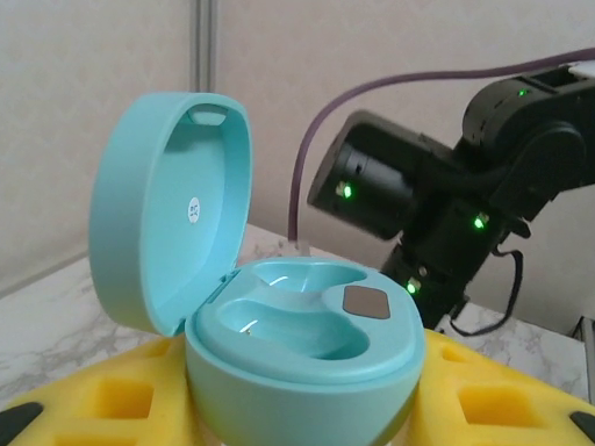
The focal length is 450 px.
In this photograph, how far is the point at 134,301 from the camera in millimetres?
64

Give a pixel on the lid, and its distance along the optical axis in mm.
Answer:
(170,208), 87 mm

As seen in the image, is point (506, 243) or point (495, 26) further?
point (506, 243)

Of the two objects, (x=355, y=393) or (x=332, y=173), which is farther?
(x=332, y=173)

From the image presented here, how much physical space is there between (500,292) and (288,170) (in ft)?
1.393

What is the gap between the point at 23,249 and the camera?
2.118 ft

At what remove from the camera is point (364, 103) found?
740 mm

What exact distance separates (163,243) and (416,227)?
23.6cm

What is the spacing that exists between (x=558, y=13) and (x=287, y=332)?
26.20 inches

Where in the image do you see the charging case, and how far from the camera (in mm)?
(301, 401), 59 mm

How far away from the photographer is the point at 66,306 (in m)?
0.592

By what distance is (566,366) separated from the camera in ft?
1.927

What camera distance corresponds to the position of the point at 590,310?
68.4cm

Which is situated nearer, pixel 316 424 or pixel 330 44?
pixel 316 424

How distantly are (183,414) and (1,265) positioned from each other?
684 mm

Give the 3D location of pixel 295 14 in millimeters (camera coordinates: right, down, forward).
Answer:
(-3, -341, 736)

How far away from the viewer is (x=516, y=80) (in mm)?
279

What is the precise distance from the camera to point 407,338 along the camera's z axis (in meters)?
0.071

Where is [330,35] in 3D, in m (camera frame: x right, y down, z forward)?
(0.053, -0.302, 0.724)
